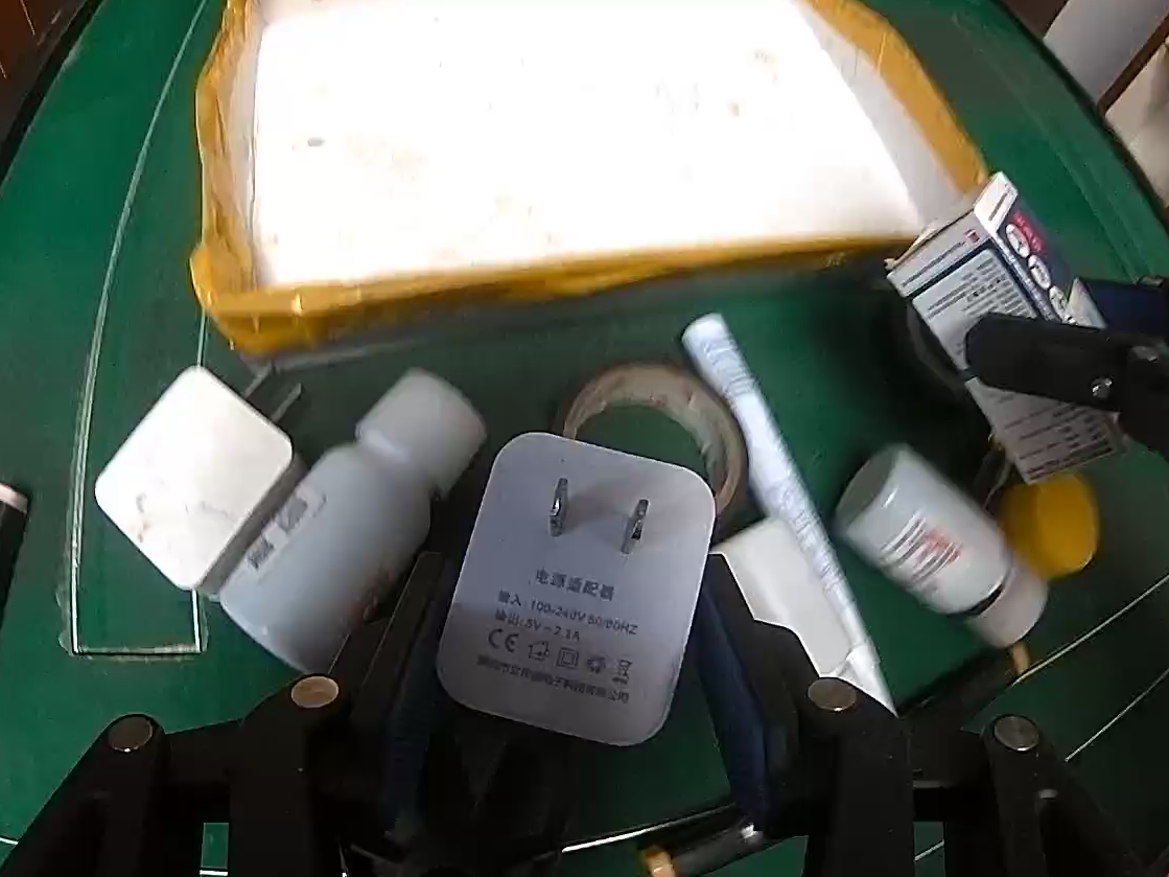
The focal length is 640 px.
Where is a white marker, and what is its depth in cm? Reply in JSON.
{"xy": [768, 466], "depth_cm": 17.9}
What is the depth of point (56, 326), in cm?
17.7
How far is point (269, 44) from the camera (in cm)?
22.5
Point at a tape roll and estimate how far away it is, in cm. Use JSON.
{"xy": [660, 401], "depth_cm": 18.8}
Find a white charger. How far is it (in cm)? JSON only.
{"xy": [194, 476], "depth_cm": 14.0}
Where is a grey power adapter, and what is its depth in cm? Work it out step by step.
Location: (579, 579)
Edge pixels: (461, 559), (693, 619)
Size in the image = sqrt((693 - 461)^2 + (619 - 559)^2) = 240 px
Actual size: about 3.7 cm
Distance from the camera = focal length * actual size / size in the image = 640 * 3.7 / 240 = 9.9 cm
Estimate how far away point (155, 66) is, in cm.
23.9
